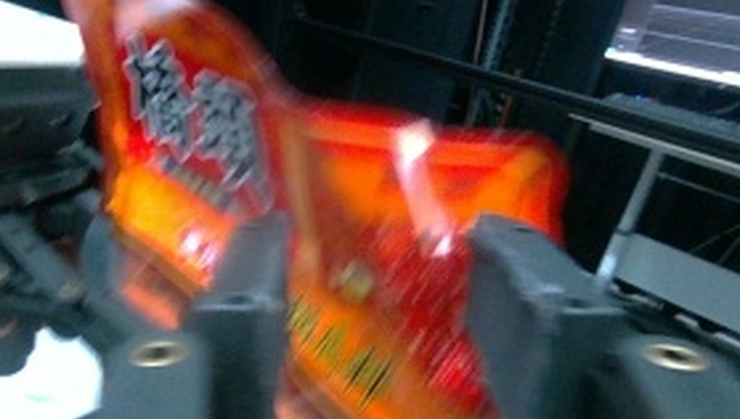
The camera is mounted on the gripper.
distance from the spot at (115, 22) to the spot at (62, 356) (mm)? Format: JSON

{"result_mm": 330}

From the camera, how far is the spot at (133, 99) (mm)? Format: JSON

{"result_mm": 175}

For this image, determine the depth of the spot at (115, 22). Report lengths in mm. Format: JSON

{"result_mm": 164}

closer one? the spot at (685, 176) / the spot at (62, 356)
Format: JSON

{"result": "spot at (62, 356)"}

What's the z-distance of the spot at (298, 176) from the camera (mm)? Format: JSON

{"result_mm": 153}

